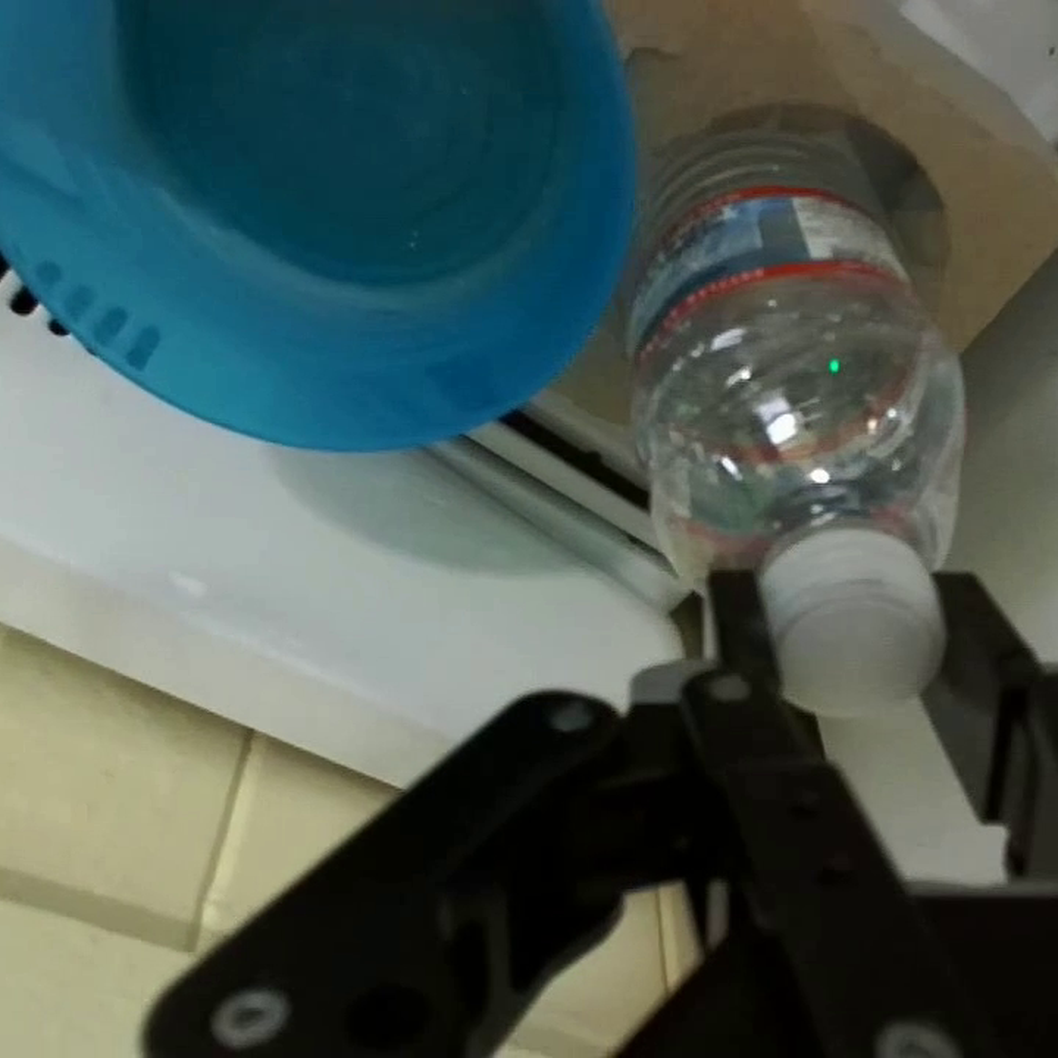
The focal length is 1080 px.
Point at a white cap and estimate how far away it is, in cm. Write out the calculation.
Position in the image: (853, 626)
Edge pixels: (834, 527), (877, 716)
Apparent size = sqrt((877 - 834)^2 + (716 - 527)^2) = 194 px
Physical size ≈ 2.9 cm
Distance = focal length * physical size / apparent size = 1080 * 2.9 / 194 = 16.1 cm
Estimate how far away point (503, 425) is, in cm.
38.5
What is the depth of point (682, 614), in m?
0.447
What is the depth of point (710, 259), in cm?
20.4
